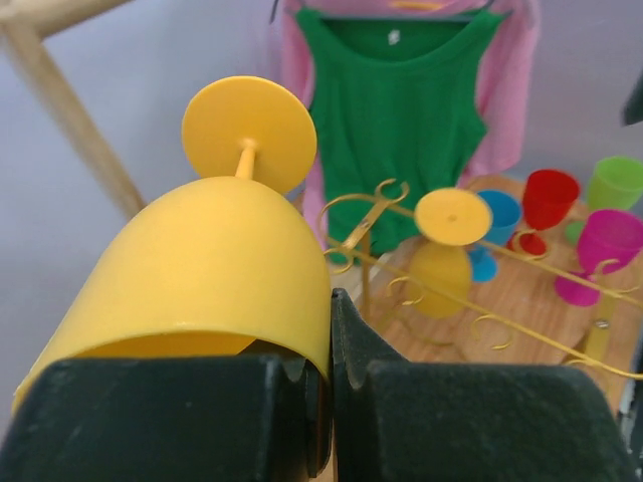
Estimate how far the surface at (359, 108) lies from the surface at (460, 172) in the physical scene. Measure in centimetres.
21.6
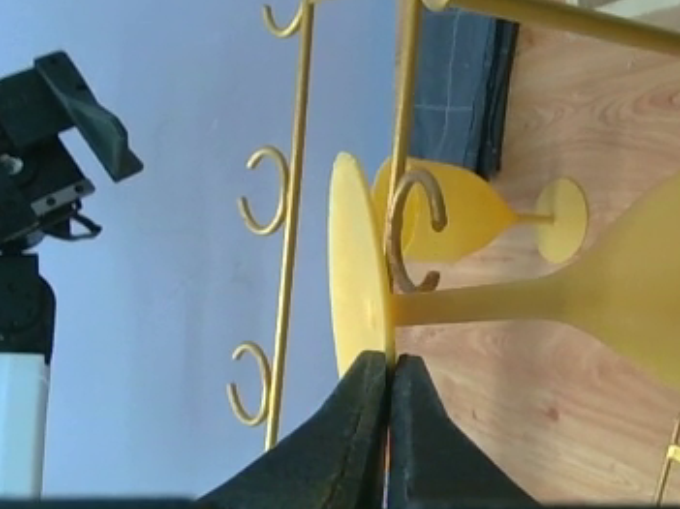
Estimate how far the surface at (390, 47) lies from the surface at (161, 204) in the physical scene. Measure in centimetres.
37.2
